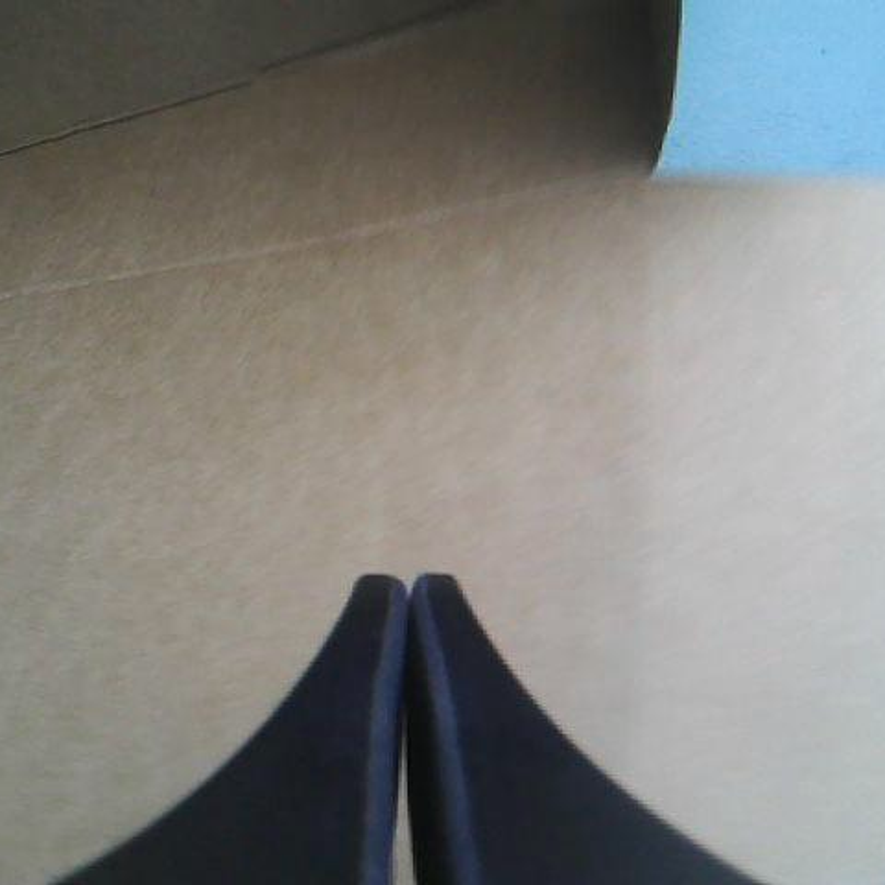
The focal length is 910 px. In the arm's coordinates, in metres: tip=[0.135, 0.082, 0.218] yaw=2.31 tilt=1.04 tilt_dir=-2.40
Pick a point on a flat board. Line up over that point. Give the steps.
Flat board: pixel (271, 369)
Going straight down, the gripper lands at: (396, 876)
Gap right in the image: about -0.047 m
Gap up in the image: about 0.165 m
Image right, in the arm's axes = (cos(yaw), sin(yaw)) = (cos(2.31), sin(2.31)) = (-0.674, 0.739)
Image up, in the arm's axes = (-sin(yaw), cos(yaw)) = (-0.739, -0.674)
Move = gap right * image right + gap up * image up = -0.047 * (-0.674, 0.739) + 0.165 * (-0.739, -0.674) = (-0.090, -0.146) m
Target = tip + move = (0.135, 0.082) + (-0.090, -0.146) = (0.045, -0.064) m
Distance to move = sqrt((-0.090)^2 + (-0.146)^2) = 0.172 m
Lined up before the move (within 0.02 m)? 0.172 >= 0.02, so no
